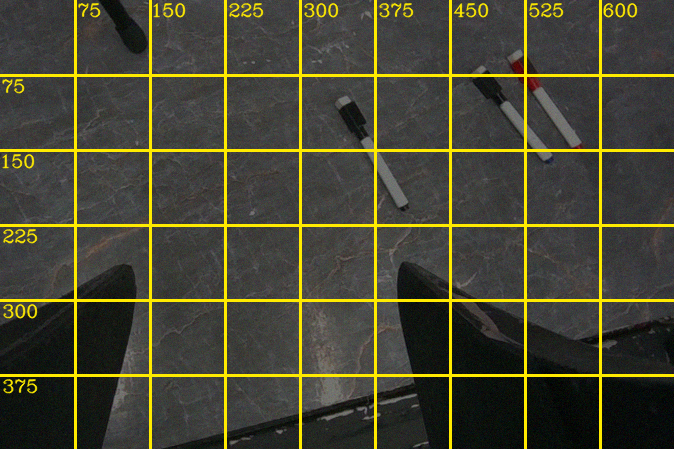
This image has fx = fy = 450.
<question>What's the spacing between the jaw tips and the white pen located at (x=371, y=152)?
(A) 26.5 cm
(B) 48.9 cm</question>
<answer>A</answer>
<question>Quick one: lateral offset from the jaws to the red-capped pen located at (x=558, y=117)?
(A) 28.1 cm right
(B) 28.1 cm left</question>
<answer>A</answer>
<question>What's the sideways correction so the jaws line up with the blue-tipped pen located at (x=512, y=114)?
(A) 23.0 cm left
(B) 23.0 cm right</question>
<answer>B</answer>
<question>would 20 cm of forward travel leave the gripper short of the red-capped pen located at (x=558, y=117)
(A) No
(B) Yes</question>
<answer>B</answer>
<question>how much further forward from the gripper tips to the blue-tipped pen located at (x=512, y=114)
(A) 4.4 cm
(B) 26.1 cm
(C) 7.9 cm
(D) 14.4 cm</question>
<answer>B</answer>
